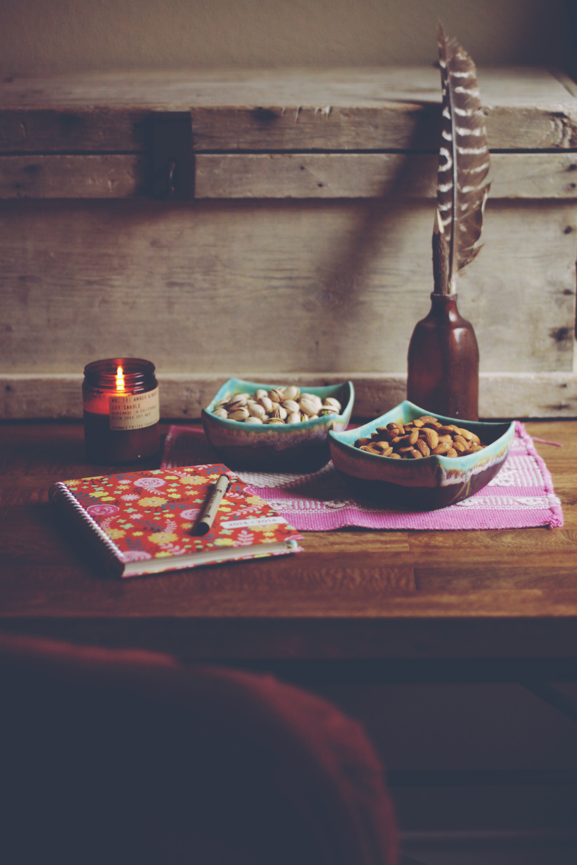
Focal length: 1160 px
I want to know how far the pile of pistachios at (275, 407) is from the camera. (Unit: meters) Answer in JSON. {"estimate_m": 1.118}
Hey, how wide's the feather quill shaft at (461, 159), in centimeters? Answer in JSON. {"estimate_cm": 4.6}
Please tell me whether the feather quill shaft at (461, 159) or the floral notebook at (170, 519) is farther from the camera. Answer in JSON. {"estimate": "feather quill shaft"}
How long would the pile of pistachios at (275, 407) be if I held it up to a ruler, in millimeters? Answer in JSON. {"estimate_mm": 123}
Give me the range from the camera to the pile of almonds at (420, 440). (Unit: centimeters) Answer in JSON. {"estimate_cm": 102.5}
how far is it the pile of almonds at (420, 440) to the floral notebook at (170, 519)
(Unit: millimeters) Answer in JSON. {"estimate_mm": 232}
